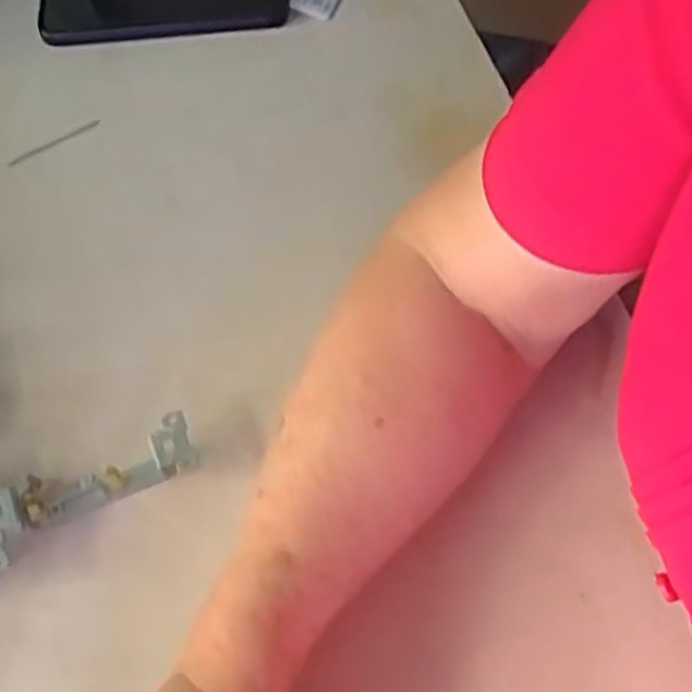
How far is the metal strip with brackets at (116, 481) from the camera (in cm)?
41.0
